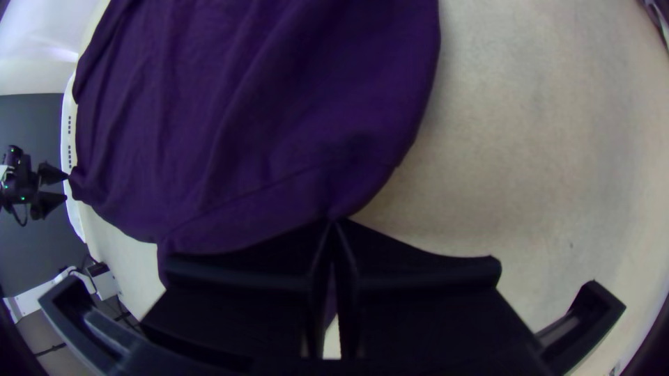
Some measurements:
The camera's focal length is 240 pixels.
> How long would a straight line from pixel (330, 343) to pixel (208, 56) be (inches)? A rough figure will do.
8 in
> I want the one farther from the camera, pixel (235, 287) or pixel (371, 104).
pixel (371, 104)
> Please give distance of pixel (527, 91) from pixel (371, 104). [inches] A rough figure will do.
3 in
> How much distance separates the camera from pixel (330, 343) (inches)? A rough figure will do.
5 in
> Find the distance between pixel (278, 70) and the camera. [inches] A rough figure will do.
4 in
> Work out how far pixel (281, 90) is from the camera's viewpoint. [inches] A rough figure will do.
4 in
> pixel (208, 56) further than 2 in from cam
yes
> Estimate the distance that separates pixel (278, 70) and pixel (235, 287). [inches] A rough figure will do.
4 in
